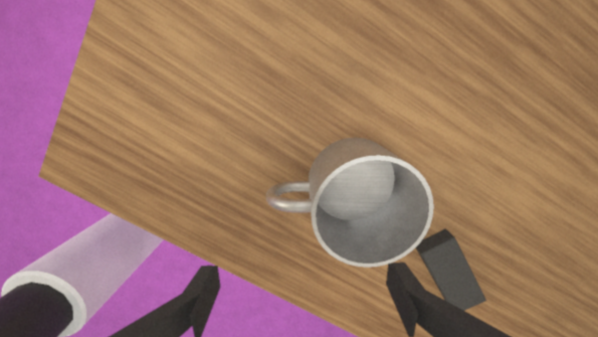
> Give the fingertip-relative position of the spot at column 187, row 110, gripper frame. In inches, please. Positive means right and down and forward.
[-4, -3, 6]
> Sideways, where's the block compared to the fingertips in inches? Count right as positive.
6
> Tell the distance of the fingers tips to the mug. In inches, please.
6
